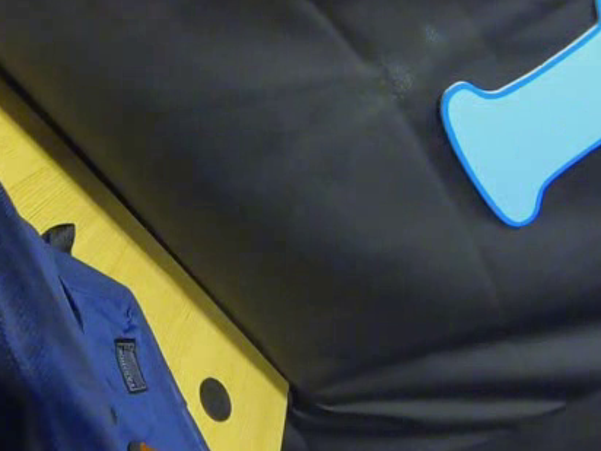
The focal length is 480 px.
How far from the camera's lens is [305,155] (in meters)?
0.42

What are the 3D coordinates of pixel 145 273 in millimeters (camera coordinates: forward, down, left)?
(468, 57, 161)

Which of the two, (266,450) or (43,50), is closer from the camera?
(43,50)

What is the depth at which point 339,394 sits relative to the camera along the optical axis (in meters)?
0.57

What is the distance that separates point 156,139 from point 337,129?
168mm

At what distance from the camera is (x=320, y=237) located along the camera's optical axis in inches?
18.06

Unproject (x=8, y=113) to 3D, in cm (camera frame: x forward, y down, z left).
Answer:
(41.7, -14.6, 30.1)

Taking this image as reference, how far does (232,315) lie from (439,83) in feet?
1.21

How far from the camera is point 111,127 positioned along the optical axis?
1.370ft

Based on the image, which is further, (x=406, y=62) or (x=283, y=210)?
(x=283, y=210)

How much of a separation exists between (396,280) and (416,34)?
265mm

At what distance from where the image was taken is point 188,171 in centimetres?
43.5

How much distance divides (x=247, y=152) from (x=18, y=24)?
0.885ft

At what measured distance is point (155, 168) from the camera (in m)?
0.44

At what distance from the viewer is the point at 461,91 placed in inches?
14.78

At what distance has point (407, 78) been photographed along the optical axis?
0.37 m

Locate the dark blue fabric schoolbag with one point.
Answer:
(8, 359)
